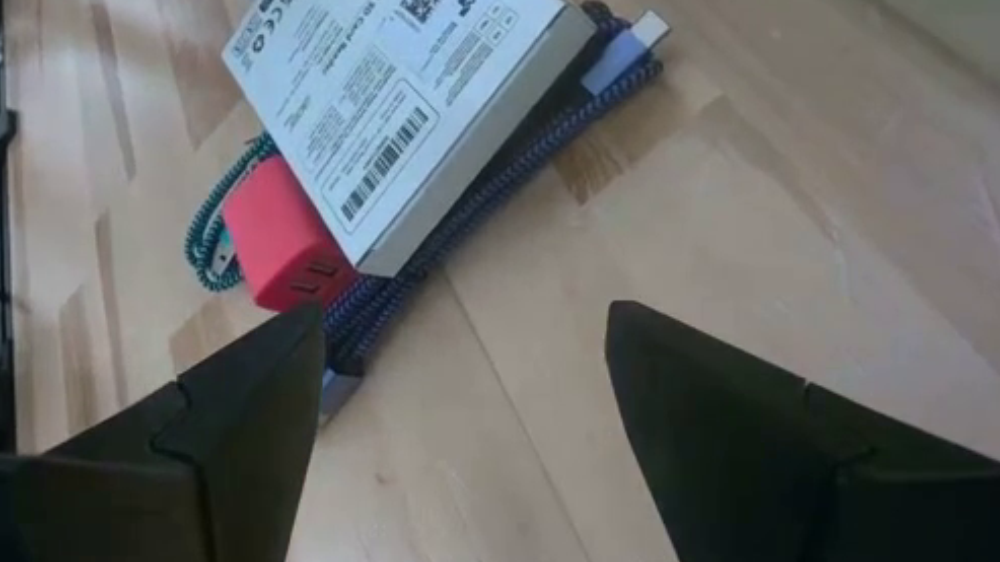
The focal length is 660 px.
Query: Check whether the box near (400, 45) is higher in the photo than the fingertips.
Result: Yes.
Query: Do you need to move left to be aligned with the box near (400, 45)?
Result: yes
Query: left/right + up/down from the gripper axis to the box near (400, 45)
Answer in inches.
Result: 0.5 inches left / 1.4 inches up.
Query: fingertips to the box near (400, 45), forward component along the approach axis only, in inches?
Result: 3.4 inches.
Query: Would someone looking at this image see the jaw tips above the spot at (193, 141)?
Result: No.
